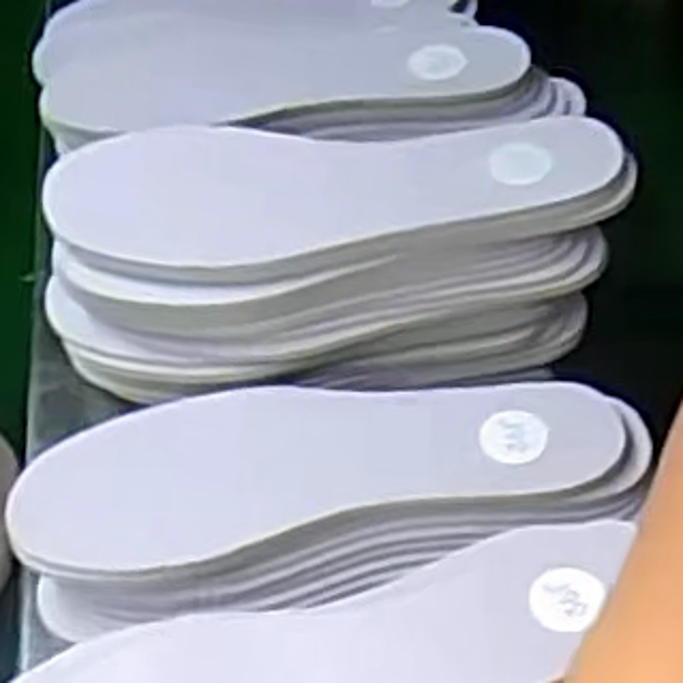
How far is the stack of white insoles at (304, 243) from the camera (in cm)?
54.1
